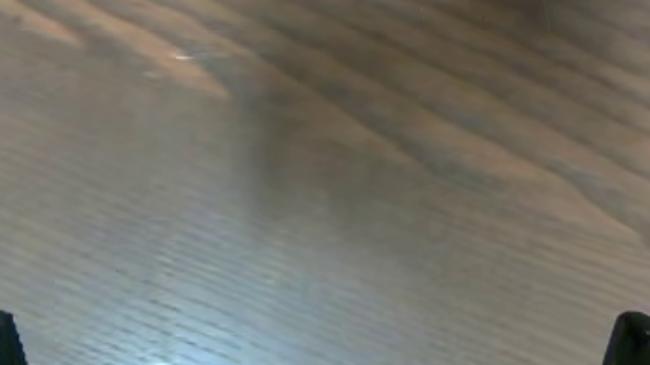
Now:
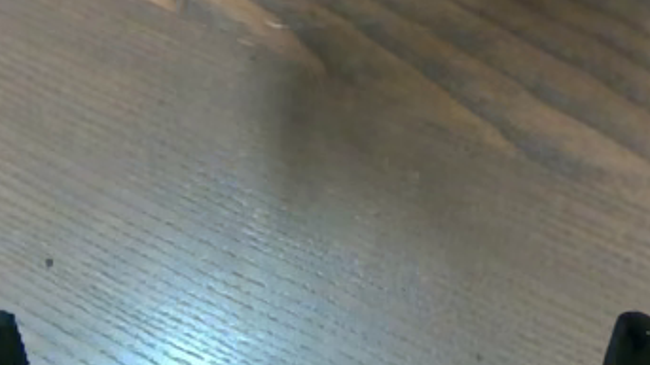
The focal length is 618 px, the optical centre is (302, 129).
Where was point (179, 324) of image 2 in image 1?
[98, 354]
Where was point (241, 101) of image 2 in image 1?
[151, 132]
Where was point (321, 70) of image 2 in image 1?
[226, 99]
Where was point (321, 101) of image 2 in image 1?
[227, 128]
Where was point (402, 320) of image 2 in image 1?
[316, 337]
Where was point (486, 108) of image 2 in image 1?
[385, 126]
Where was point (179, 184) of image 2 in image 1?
[93, 216]
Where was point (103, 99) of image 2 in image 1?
[16, 138]
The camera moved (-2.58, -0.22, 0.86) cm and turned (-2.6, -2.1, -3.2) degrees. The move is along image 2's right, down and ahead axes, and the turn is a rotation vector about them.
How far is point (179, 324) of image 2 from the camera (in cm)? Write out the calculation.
Match in image 1: (98, 354)
Lens distortion: small
Without the rotation = (98, 354) rotated by (2.6, 2.1, 3.2) degrees = (115, 310)
Shift in x = 115 - 179 = -64 px
Pixels from centre = 115 - 302 = -187 px
Depth = (focal length * move right - pixels from centre * move ahead) / shift = (618 * (-2.58) - (-187) * 0.86) / (-64) = (-1594.44 - (-160.82)) / (-64) = -1433.62 / (-64) = 22.4 cm
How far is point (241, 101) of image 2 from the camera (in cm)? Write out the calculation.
Match in image 1: (151, 132)
Lens distortion: small
Without the rotation = (151, 132) rotated by (2.6, 2.1, 3.2) degrees = (175, 96)
Shift in x = 175 - 241 = -66 px
Pixels from centre = 175 - 302 = -127 px
Depth = (focal length * move right - pixels from centre * move ahead) / shift = (618 * (-2.58) - (-127) * 0.86) / (-66) = (-1594.44 - (-109.22)) / (-66) = -1485.22 / (-66) = 22.5 cm
